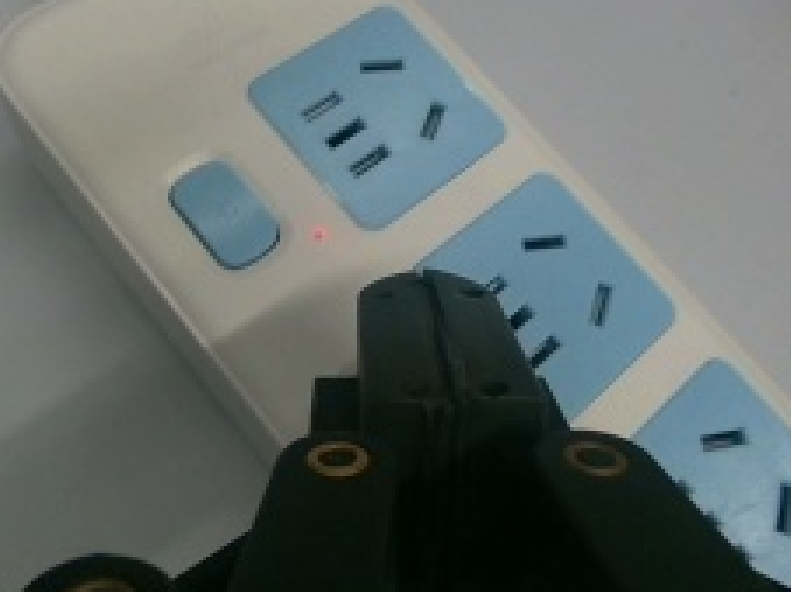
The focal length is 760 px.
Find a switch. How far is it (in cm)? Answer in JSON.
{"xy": [225, 215], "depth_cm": 12.1}
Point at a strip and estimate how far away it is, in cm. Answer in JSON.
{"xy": [449, 243], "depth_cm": 12.5}
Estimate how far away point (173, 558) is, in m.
0.13
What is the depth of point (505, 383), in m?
0.08
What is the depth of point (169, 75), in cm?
12.7
